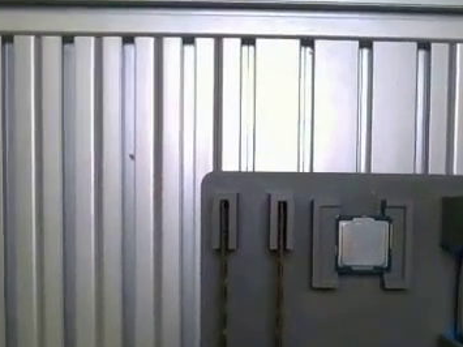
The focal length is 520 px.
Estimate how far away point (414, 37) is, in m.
0.342
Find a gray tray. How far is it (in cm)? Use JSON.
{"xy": [359, 339], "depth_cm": 34.5}
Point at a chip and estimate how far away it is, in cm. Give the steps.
Pixel: (361, 244)
Edge pixels: (363, 217), (363, 270)
Size in the image = 270 - 217 = 53 px
True size ≈ 3.4 cm
Distance = focal length · true size / size in the image = 520 · 3.4 / 53 = 33.4 cm
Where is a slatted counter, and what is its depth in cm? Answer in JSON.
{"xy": [34, 249], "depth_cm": 34.6}
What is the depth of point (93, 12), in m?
0.337
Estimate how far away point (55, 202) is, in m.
0.345
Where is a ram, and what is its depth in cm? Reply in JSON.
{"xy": [279, 315], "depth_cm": 33.9}
